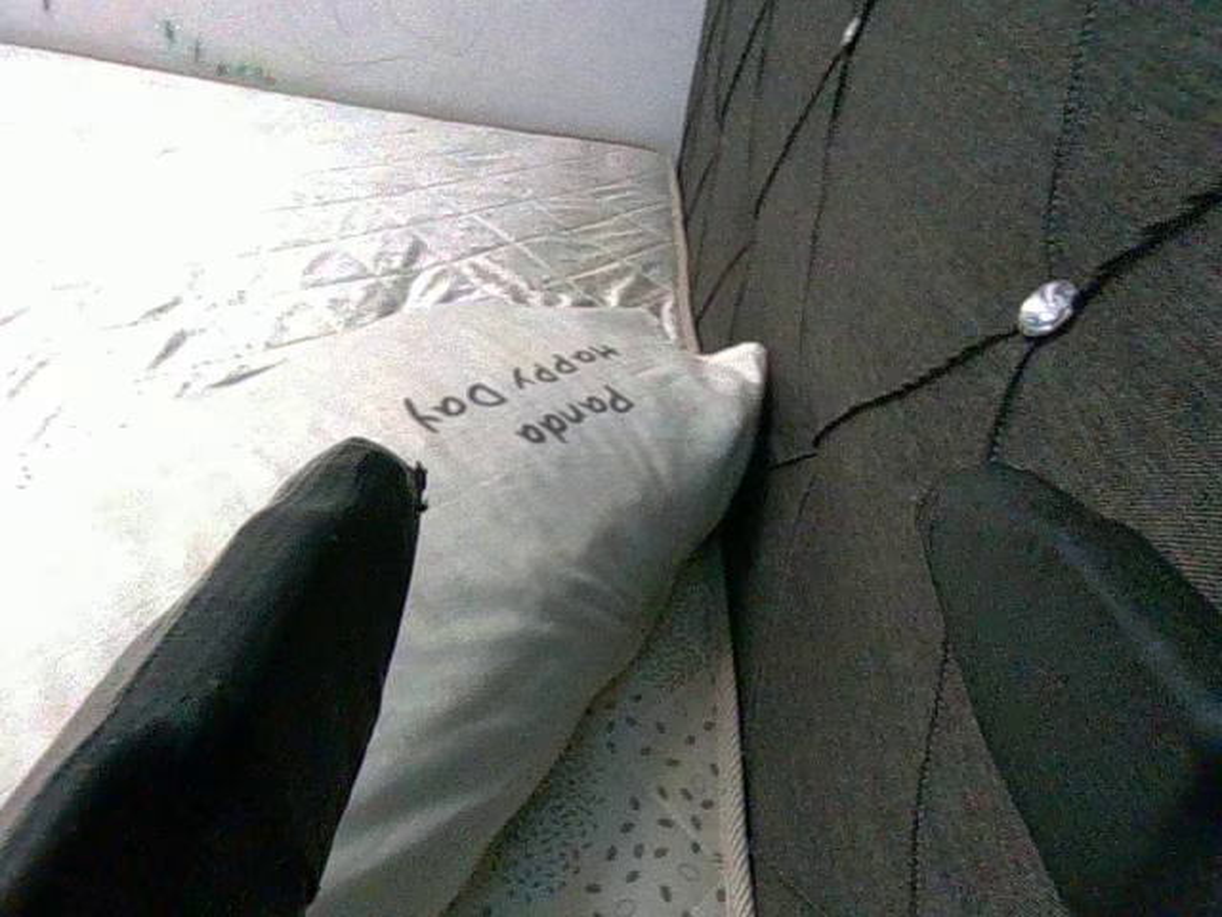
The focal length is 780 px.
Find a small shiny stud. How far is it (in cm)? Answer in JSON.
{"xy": [1045, 310], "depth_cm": 22.9}
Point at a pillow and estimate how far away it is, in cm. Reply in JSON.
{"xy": [281, 616], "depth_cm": 6.6}
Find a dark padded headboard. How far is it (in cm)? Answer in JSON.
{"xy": [888, 182], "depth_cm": 35.9}
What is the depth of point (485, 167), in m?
1.09
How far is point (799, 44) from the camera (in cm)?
55.0
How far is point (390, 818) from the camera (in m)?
0.30
